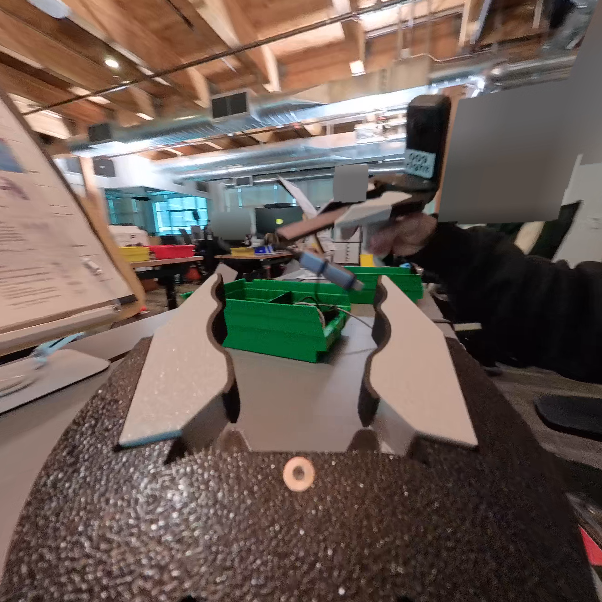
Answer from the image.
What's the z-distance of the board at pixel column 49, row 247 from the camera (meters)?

0.360 m

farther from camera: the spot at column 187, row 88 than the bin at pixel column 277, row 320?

yep

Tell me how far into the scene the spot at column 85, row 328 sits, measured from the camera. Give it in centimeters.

36.3 cm

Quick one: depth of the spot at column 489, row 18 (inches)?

113.5 in

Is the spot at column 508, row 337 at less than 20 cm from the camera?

nope

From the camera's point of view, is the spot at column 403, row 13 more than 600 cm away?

nope

